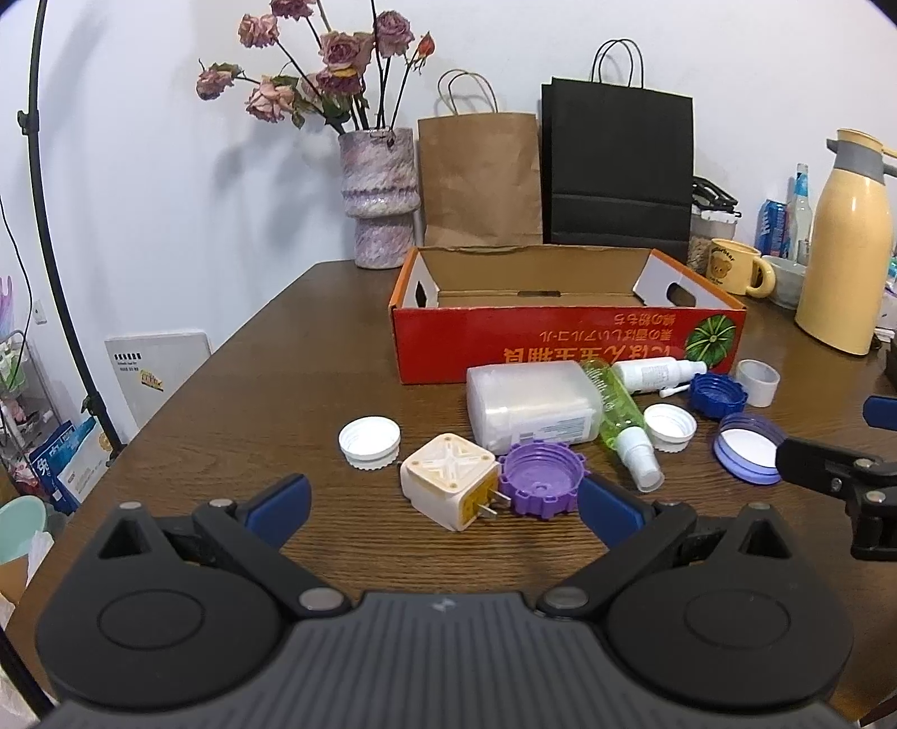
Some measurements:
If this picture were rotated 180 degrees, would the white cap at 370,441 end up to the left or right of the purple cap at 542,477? Right.
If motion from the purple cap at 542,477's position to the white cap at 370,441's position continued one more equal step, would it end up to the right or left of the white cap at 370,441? Left.
